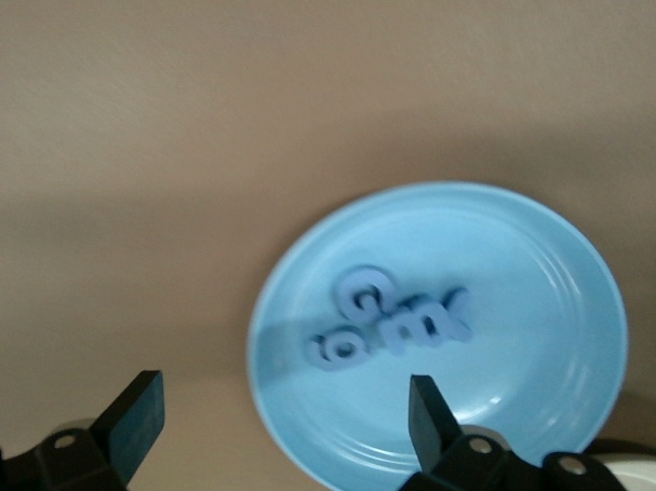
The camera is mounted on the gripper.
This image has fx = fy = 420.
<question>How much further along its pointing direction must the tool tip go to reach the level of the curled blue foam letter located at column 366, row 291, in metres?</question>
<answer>0.069 m</answer>
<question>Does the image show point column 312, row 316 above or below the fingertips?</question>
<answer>above</answer>
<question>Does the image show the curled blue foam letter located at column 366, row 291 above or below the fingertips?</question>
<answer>above</answer>
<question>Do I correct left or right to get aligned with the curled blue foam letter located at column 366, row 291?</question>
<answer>right</answer>
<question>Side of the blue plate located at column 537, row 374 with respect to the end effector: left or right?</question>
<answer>right</answer>
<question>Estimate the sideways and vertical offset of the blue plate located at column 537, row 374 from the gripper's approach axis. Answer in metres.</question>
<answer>right by 0.140 m; down by 0.025 m</answer>
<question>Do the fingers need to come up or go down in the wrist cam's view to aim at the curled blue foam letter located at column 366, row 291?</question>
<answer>up</answer>
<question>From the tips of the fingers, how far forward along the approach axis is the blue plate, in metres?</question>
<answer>0.076 m</answer>
